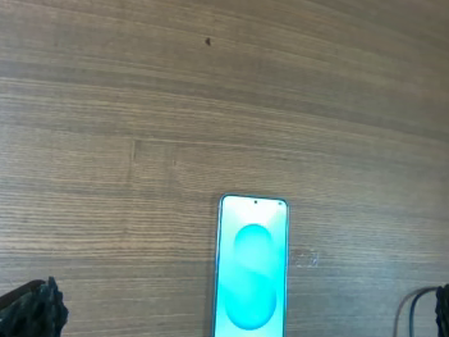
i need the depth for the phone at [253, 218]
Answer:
In this image, the depth of the phone at [253, 218] is roughly 38.9 cm.
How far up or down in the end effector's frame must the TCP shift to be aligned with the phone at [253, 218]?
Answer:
The up/down move of the end effector in its own frame that lines it up with the phone at [253, 218] is 15.0 cm down.
